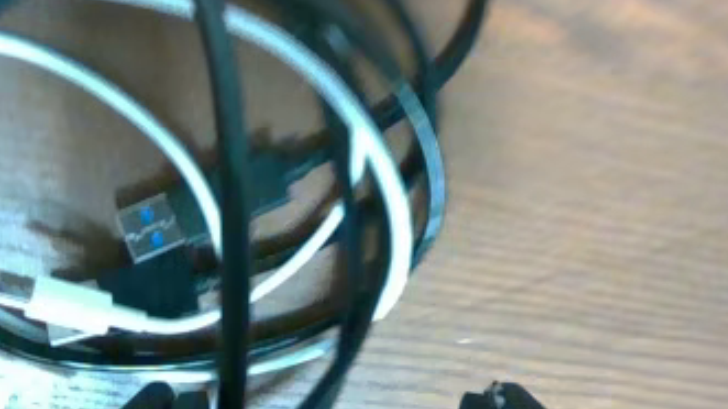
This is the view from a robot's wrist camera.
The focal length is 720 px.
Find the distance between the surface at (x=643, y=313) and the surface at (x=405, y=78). 10.1 cm.
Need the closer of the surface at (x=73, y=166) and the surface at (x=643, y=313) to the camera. The surface at (x=73, y=166).
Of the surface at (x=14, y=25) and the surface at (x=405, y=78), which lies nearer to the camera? The surface at (x=14, y=25).
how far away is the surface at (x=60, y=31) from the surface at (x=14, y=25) 1.0 cm.
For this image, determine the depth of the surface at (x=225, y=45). 16.8 cm.
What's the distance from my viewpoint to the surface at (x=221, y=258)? 17.3 cm.
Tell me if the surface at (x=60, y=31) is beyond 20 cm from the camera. No.
